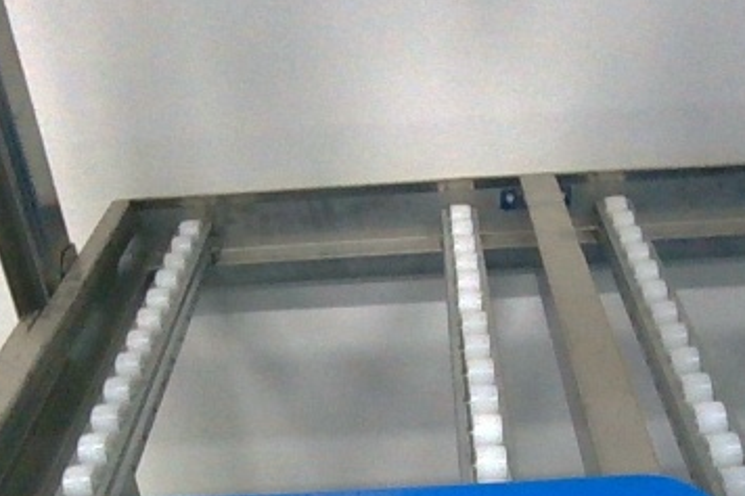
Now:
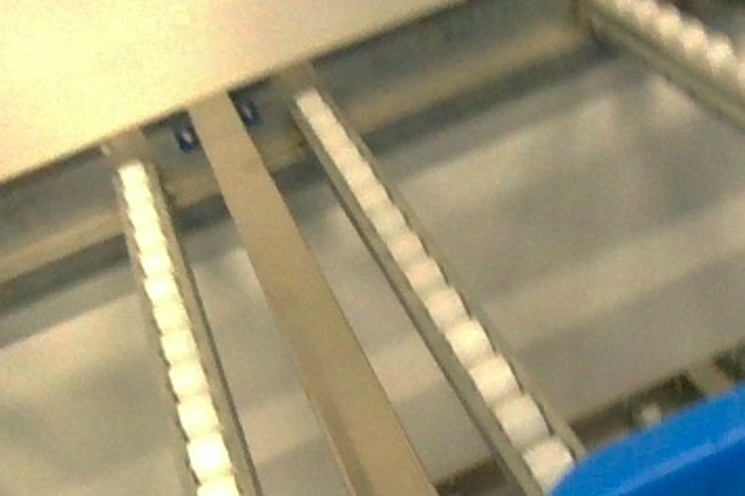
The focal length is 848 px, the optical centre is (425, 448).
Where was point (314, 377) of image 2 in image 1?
[590, 398]
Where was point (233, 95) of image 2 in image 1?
[559, 179]
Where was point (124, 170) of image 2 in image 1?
[454, 207]
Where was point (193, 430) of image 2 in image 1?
[479, 407]
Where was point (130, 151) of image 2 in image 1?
[461, 196]
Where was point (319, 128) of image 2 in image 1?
[620, 225]
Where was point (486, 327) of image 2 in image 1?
[726, 412]
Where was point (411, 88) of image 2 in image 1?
[697, 219]
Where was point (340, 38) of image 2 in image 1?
[656, 163]
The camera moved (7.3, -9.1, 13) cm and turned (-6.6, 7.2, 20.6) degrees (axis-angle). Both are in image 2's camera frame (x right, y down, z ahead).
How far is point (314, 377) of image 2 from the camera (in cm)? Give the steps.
In image 1: (590, 398)
Lens distortion: small
Without the rotation = (590, 398) rotated by (6.6, -7.2, -20.6) degrees = (440, 266)
Disparity in x = 440 - 314 = 126 px
Pixels from centre = 440 - 425 = 15 px
Depth = (focal length * move right - pixels from centre * move ahead) / disparity = (848 * 7.3 - 15 * 13) / 126 = (6190.4 - 195) / 126 = 5995.4 / 126 = 47.6 cm
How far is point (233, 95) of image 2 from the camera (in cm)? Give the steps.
In image 1: (559, 179)
Lens distortion: small
Without the rotation = (559, 179) rotated by (6.6, -7.2, -20.6) degrees = (332, 58)
Disparity in x = 332 - 233 = 99 px
Pixels from centre = 332 - 425 = -93 px
Depth = (focal length * move right - pixels from centre * move ahead) / disparity = (848 * 7.3 - (-93) * 13) / 99 = (6190.4 - (-1209)) / 99 = 7399.4 / 99 = 74.7 cm
